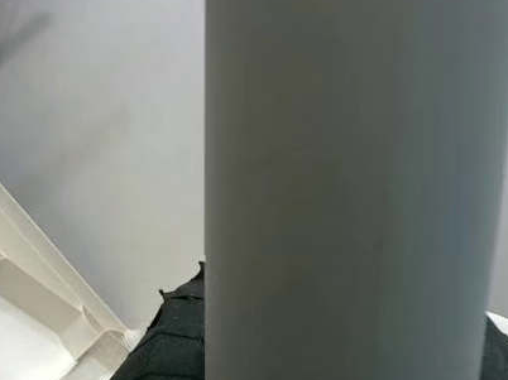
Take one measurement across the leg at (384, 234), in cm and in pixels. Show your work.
Real size ~ 3.7 cm
Opposite edges: (205, 233), (495, 235)
Size in pixels = sqrt((495 - 205)**2 + (235 - 233)**2) = 290 px
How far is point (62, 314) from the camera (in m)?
0.488
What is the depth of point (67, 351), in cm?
45.9
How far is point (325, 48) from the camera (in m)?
0.054
